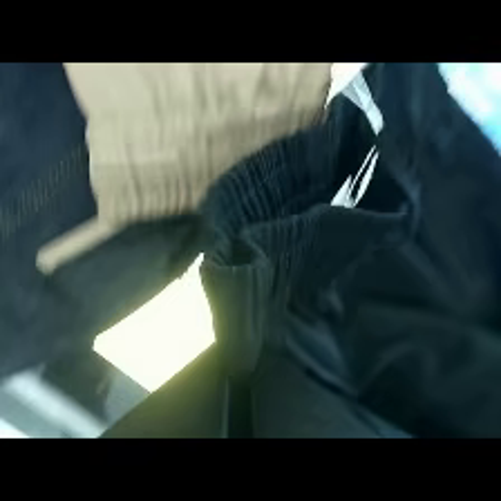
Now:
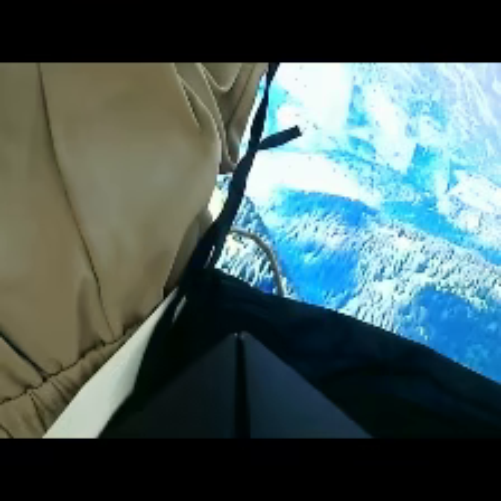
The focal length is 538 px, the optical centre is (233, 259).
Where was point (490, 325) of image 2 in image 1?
out of view
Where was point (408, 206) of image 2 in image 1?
out of view
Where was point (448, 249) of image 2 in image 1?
out of view
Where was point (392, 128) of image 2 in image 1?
out of view
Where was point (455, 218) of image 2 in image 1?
out of view
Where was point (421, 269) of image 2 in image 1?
out of view
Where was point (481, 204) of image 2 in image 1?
out of view
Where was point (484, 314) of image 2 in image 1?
out of view
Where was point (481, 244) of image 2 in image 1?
out of view
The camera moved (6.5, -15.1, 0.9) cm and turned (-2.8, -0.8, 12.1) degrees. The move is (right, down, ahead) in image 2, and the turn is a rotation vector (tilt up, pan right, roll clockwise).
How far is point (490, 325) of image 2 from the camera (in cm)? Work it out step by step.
Same point in image 1: out of view, so can't triangulate
Depth by eye ≈ 42.1 cm
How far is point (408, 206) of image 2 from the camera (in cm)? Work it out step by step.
Same point in image 1: out of view, so can't triangulate
Depth by eye ≈ 41.3 cm
